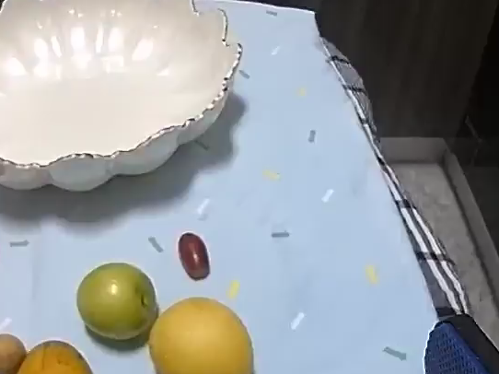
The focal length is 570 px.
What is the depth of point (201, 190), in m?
0.44
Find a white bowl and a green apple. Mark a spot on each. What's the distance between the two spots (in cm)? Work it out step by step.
White bowl: pixel (74, 88), depth ≈ 53.4 cm
Green apple: pixel (114, 296), depth ≈ 32.1 cm
Gap in the image plane ≈ 16.1 cm
Depth gap = 53.4 - 32.1 = 21.3 cm
Distance = √(gap in the image plane² + depth gap²) = √(16.1² + 21.3²) = 26.7 cm
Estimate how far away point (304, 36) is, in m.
0.58
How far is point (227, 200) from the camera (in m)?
0.43
